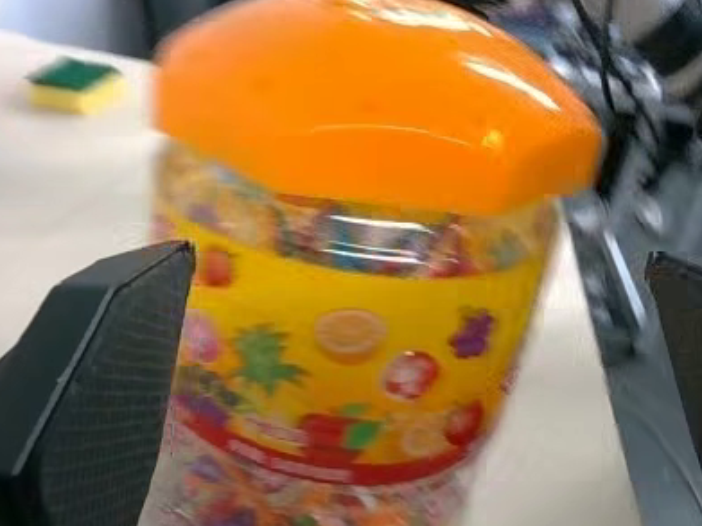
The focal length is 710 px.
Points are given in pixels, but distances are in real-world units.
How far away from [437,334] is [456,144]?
0.052 m

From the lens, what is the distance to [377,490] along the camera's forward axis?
22.4 centimetres

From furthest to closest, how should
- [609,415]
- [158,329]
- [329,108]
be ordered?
1. [609,415]
2. [329,108]
3. [158,329]

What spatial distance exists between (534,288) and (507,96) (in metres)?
0.057

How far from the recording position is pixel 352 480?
21.9 cm

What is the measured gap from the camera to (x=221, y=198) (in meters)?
0.190

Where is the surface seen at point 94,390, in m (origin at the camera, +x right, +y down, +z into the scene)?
(-0.024, 0.012, 0.069)

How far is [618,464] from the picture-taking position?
0.372m

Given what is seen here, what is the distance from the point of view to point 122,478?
76 millimetres

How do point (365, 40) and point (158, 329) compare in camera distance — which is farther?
point (365, 40)

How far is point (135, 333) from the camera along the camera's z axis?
0.262 feet

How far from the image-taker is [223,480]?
233mm

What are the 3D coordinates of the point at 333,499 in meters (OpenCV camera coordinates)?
(-0.005, 0.074, 0.226)

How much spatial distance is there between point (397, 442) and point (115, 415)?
146mm

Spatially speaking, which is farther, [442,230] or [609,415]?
[609,415]

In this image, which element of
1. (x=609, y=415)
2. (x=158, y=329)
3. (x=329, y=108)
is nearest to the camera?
(x=158, y=329)

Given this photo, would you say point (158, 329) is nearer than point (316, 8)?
Yes

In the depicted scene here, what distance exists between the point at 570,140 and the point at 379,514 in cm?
13.3

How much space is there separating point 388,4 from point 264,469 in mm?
147

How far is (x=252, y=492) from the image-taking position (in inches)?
9.08

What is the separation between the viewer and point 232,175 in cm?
18.8

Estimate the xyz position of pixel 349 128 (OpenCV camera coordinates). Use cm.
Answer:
(0.0, -3.3, 17.3)

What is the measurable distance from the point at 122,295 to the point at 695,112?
504mm
